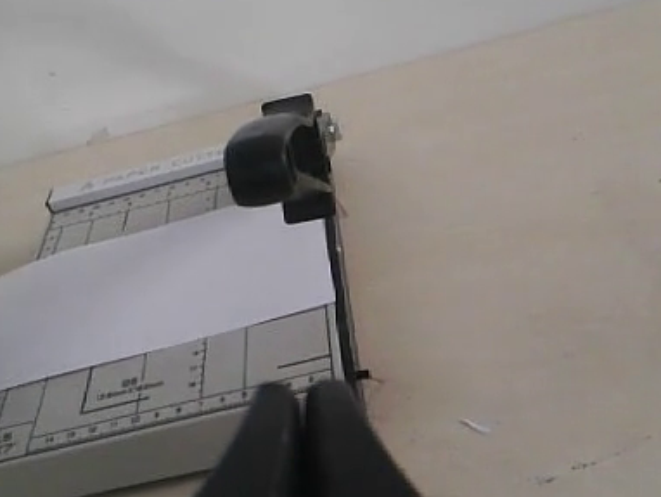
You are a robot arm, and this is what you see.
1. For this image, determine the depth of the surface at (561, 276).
The depth is 434mm.
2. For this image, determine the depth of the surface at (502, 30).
The depth is 646mm.
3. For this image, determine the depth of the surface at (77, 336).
The depth is 434mm.
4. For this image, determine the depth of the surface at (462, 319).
The depth is 428mm.
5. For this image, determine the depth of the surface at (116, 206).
The depth is 528mm.
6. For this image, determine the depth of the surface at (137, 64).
The depth is 655mm.
